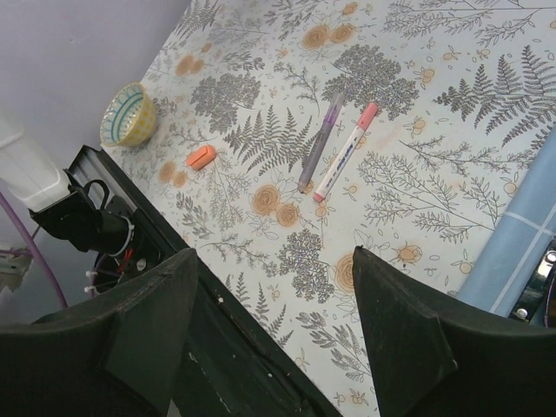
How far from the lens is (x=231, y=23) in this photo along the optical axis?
0.59 metres

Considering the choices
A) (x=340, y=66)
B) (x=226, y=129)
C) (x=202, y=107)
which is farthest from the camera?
(x=202, y=107)

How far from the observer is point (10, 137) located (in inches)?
14.75

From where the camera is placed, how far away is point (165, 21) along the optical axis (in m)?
0.72

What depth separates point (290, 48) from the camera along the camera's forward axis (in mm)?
485

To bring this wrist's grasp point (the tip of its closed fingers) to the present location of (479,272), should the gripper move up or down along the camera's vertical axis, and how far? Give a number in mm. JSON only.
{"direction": "down", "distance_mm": 29}

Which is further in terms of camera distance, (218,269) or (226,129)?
(226,129)

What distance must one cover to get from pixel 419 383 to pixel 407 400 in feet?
0.04

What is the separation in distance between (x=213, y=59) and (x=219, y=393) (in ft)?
1.67

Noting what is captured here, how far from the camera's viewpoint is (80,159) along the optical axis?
2.433 feet

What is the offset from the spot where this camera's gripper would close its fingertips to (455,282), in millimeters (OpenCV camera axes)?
(150, 40, 136)

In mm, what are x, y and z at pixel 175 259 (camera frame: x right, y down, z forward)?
(-38, 17, 127)

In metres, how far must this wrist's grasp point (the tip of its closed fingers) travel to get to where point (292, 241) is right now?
0.24

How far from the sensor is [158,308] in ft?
0.33

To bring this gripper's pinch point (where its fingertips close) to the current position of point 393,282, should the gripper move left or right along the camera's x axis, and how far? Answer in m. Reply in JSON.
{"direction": "right", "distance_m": 0.036}

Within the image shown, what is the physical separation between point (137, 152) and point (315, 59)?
0.36 m

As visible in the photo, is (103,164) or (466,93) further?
(103,164)

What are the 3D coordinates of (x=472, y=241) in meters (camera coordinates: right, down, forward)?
(0.165, 0.024, 0.288)

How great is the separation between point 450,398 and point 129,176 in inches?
24.95

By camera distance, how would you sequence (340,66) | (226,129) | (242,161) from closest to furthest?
1. (340,66)
2. (242,161)
3. (226,129)

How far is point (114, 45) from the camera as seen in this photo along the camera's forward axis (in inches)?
26.72

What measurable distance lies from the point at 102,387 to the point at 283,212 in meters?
0.34

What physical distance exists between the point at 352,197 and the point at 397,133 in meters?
0.08

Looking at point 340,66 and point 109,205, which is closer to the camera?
point 340,66

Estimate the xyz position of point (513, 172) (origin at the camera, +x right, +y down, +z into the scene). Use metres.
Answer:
(0.200, -0.034, 0.286)

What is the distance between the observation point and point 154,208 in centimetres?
54.3

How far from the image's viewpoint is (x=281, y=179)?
0.42 m
